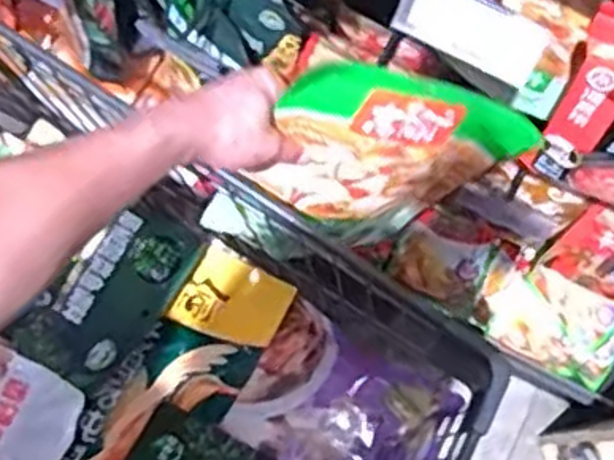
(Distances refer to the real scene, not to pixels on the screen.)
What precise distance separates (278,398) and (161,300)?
14.9cm

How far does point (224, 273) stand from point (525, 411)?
2.116 ft

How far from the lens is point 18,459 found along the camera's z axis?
0.882m

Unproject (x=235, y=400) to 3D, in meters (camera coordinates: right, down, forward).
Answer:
(-0.068, 0.163, 0.908)

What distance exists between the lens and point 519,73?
0.622 metres

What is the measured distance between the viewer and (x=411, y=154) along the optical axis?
2.387ft

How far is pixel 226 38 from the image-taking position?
3.464 ft

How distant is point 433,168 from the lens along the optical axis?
755mm

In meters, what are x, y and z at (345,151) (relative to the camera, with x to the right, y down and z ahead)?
(0.030, -0.062, 0.719)

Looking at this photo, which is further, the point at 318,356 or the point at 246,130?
the point at 318,356

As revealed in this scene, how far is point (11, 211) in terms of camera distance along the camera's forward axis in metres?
0.475

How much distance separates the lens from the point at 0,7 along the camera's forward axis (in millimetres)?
1285

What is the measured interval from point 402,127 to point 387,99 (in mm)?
32

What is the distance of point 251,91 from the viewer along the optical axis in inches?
25.90

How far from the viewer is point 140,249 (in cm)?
93.9

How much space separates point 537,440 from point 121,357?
748 millimetres

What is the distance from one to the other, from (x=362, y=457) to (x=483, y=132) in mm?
349

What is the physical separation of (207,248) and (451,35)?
1.358 ft

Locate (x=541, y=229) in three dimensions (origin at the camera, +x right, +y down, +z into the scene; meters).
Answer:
(0.236, -0.001, 0.921)
